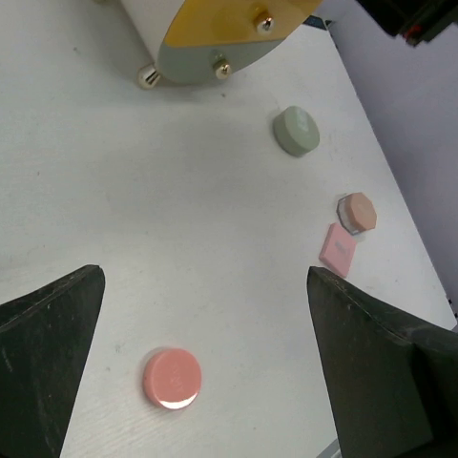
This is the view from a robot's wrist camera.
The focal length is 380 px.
Counting only the direction the gripper points, the pink round compact at (172, 379) is ahead of the jaw tips by 1.3 inches.
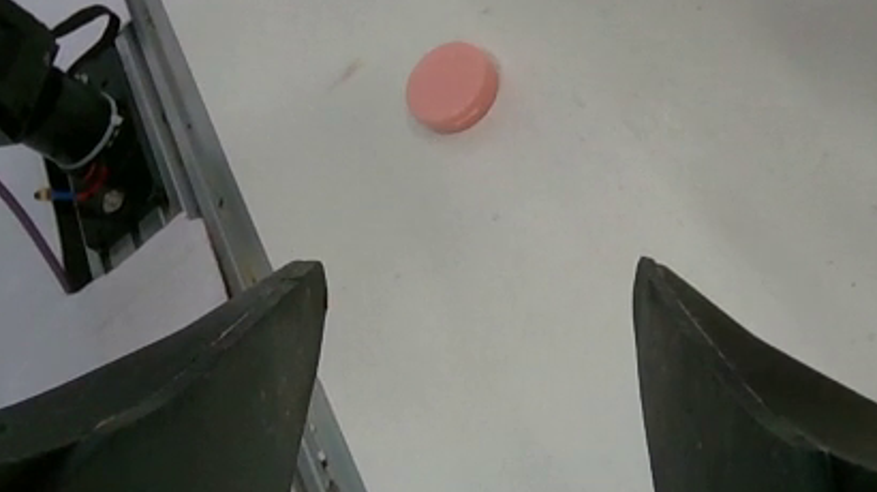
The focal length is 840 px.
Counting only the direction the gripper points, the pink compact at (454, 86) is ahead of the jaw tips by 10.9 inches.
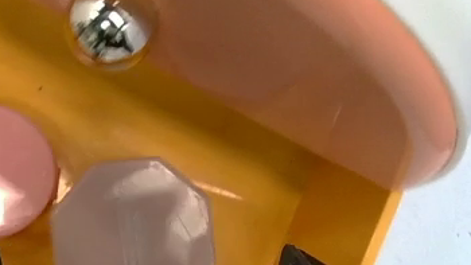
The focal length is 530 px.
Counting only the direction the gripper points, the pale octagonal compact at (135, 237) is ahead of the jaw tips by 1.5 inches.
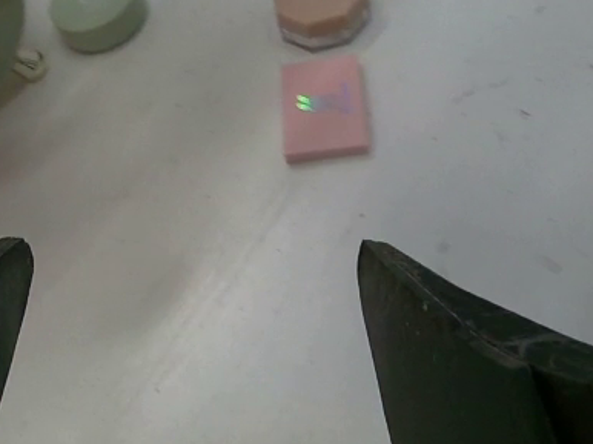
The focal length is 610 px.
Counting only the direction the gripper points, the tan compact at (318, 2) is ahead of the jaw tips by 10.8 inches.
